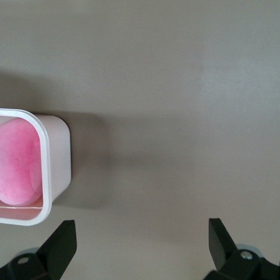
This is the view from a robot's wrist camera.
Find the distance between the box located at (58, 154) and the camera. Answer: 49.8 centimetres
What distance is there between the box located at (58, 154) and the spot at (34, 42)? Answer: 27.9 centimetres
Please determine how far apart the spot at (20, 42) and the spot at (252, 104) are. Answer: 55.7 centimetres
depth check: the spot at (252, 104) vs the spot at (34, 42), which is farther Answer: the spot at (34, 42)
I want to know how far the spot at (117, 224) is from the spot at (71, 202). Answer: 13.5 centimetres
Which of the spot at (184, 112) and the spot at (71, 202) is the camera farther from? Answer: the spot at (71, 202)
